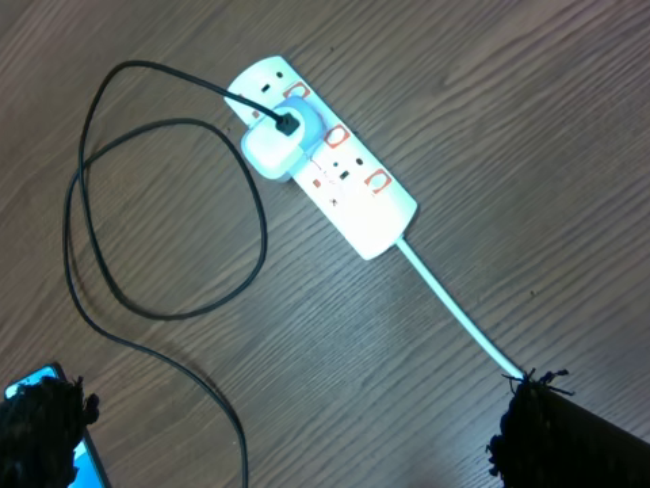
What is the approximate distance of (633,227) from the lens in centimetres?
36.6

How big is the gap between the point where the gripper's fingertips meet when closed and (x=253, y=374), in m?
0.348

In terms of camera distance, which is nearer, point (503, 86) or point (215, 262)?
point (503, 86)

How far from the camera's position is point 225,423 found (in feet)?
1.409

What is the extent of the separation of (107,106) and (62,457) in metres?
0.454

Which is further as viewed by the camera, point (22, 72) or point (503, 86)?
point (22, 72)

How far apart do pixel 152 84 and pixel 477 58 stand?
31.7 centimetres

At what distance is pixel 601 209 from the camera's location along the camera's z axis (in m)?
0.370

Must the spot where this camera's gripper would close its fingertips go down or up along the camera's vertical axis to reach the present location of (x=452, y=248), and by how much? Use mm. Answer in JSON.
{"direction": "up", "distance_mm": 30}

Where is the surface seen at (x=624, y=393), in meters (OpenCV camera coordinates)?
(0.241, 0.121, 0.367)

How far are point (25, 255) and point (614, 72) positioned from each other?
1.975ft

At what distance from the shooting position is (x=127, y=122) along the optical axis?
0.450 meters

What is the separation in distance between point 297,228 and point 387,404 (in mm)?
181

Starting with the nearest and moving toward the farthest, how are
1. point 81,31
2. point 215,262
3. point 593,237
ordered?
point 593,237
point 215,262
point 81,31

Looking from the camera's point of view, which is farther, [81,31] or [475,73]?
[81,31]

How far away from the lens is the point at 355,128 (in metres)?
0.407

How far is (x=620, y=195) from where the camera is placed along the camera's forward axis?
36.8 centimetres

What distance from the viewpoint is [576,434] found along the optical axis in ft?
0.249

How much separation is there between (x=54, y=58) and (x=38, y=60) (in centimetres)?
2.2

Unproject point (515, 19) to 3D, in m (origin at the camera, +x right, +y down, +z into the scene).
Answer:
(0.162, -0.192, 0.382)

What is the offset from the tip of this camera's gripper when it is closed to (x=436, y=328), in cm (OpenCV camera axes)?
(10.4, 4.0, 29.9)

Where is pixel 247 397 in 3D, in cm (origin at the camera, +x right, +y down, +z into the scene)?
(-7.6, 15.0, 42.5)

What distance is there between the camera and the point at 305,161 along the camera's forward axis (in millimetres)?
383

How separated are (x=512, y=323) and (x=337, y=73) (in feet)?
0.889

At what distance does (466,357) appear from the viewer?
38.9 cm

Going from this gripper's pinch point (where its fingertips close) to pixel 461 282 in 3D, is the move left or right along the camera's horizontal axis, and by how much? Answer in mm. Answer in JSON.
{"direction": "right", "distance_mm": 124}

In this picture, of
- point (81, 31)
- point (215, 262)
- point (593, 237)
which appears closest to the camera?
point (593, 237)
